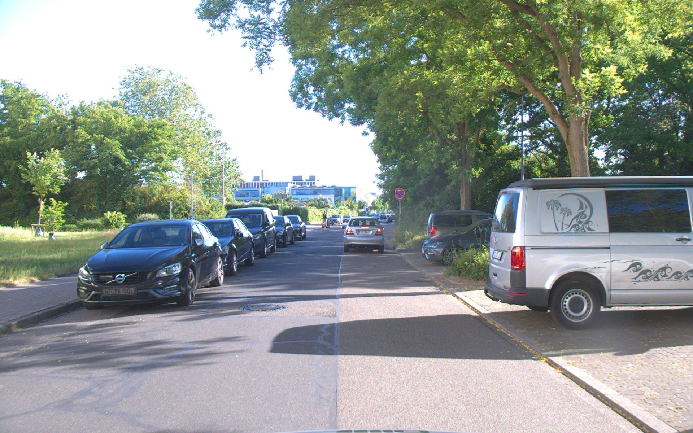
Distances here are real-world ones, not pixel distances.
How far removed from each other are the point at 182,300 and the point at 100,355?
3.46 meters

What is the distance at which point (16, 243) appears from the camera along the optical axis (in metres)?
23.6

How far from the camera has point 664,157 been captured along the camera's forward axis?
3852 centimetres

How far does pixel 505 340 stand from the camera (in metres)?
7.48

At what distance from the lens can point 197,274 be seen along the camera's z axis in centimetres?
1063

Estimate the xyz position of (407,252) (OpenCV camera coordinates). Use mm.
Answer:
(2320, 1571, 24372)

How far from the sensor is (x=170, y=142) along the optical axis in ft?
171

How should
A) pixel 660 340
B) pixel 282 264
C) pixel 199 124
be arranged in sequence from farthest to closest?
pixel 199 124 → pixel 282 264 → pixel 660 340

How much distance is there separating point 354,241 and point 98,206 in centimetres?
3623

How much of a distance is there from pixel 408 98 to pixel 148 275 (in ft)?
36.3

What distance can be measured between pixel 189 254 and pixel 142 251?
78cm

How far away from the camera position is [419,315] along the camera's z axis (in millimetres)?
9220

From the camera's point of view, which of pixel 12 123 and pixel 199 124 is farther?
pixel 199 124

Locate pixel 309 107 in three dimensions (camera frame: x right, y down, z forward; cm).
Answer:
(-223, -527, 3049)

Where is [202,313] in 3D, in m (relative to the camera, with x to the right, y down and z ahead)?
(-2.42, 1.54, 9.39)

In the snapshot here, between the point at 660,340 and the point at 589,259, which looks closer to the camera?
the point at 660,340

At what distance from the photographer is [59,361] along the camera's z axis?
643cm

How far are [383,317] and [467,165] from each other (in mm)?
18827

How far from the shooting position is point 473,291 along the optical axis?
12.0m

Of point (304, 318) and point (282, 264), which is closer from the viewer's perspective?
point (304, 318)

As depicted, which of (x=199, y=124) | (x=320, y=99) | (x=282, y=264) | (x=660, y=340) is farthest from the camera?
(x=199, y=124)

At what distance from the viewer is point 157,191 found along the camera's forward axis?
53844 millimetres

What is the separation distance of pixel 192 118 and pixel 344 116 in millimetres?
34445
